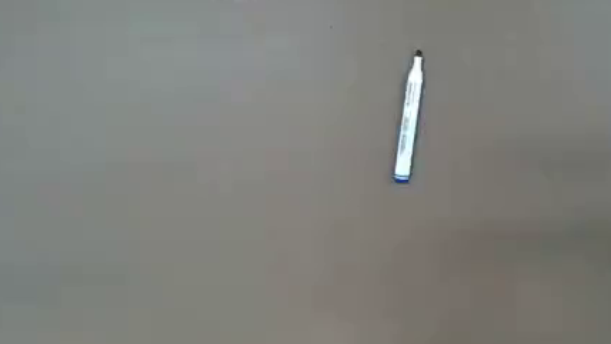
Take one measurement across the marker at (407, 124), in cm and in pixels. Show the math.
Physical span ≈ 13.7 cm
Edge pixels: (400, 182), (418, 51)
Span in the image = √((418 − 400)² + (182 − 51)²) = 132 px
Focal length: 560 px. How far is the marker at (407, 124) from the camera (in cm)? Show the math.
Distance from the camera = focal length × physical span ÷ span in the image = 560 × 13.7 ÷ 132 = 58.1 cm
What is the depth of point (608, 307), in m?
0.616
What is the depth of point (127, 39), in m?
0.576
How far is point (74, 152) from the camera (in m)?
0.599
